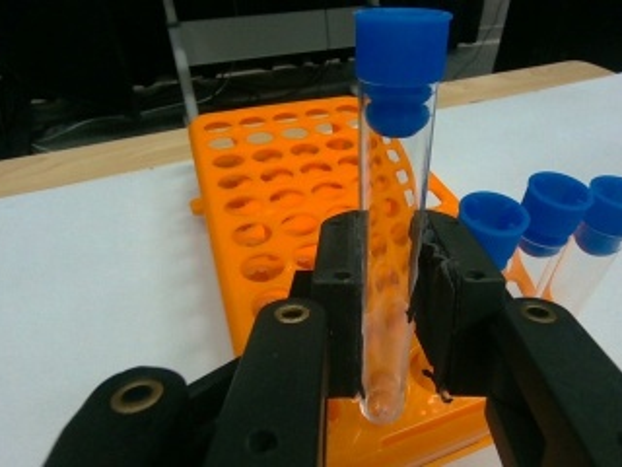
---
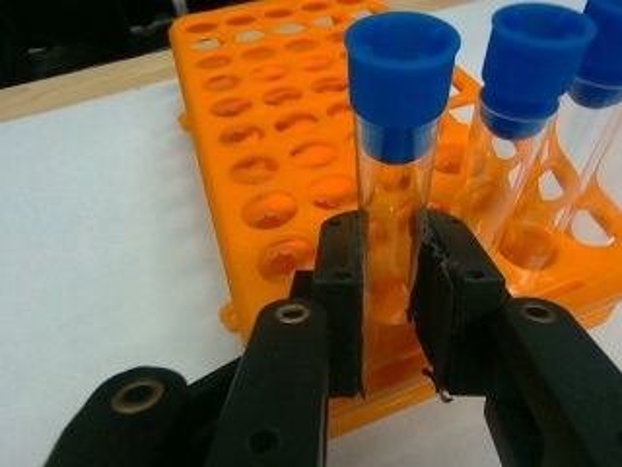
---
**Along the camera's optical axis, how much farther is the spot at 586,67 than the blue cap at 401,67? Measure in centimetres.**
3.0 cm

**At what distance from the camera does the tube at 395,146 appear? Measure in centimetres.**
5.7 cm

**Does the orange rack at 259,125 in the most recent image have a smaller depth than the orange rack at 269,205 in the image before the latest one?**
yes

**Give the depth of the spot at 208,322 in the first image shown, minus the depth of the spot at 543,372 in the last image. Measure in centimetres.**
16.6 cm

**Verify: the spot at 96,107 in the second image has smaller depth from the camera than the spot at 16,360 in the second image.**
no

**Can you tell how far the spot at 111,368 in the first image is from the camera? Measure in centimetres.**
20.2 cm

